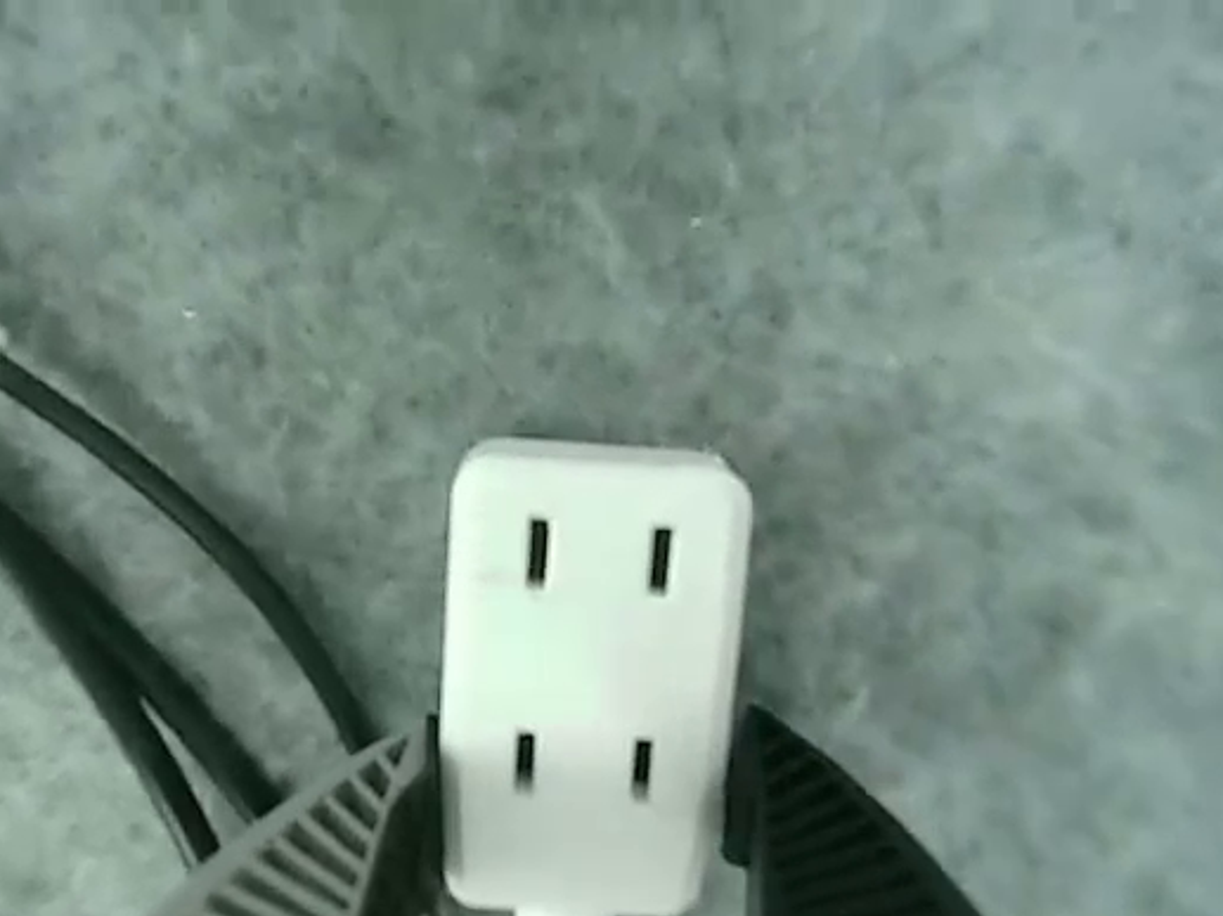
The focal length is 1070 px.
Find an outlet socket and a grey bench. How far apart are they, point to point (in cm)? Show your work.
Outlet socket: at (592, 689), depth ~ 10.7 cm
Grey bench: at (992, 285), depth ~ 11.5 cm
Gap across the image ~ 6.0 cm
Depth gap = 11.5 - 10.7 = 0.8 cm
Distance = sqrt(gap across the image**2 + depth gap**2) = sqrt(6.0**2 + 0.8**2) = 6.1 cm
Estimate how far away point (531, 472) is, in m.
0.102
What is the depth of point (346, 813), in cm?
10.3
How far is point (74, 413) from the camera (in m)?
0.117
